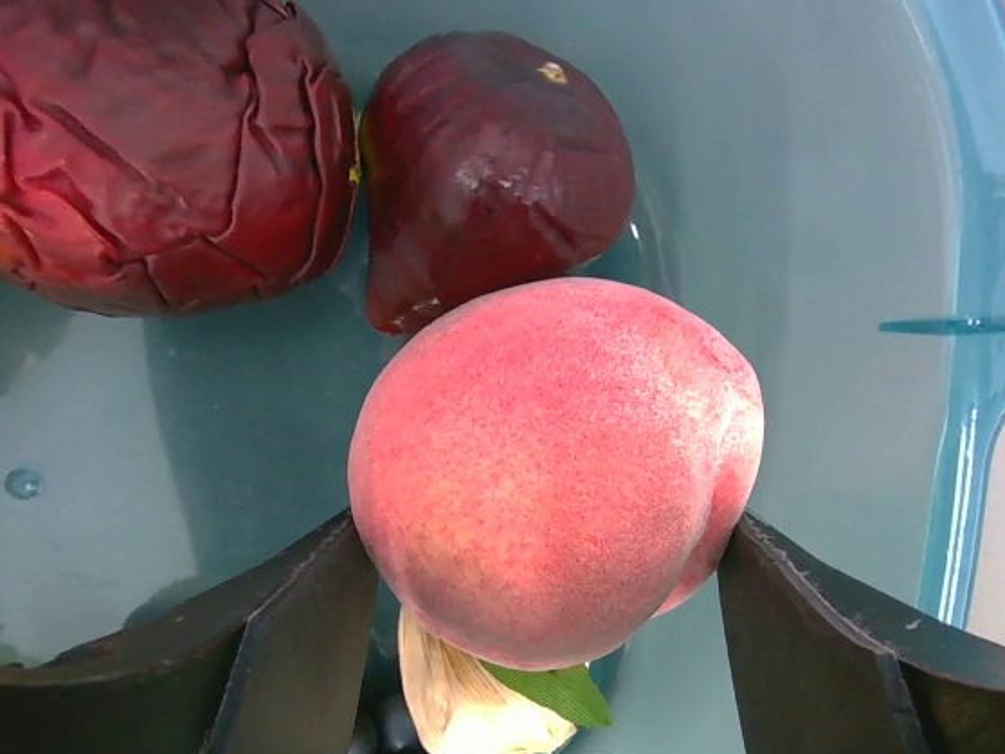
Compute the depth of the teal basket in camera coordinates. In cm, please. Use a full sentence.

From the viewpoint of this photo, the teal basket is 19.2 cm away.

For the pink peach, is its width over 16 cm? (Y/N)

N

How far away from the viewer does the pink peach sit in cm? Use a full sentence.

In camera coordinates, the pink peach has a depth of 10.8 cm.

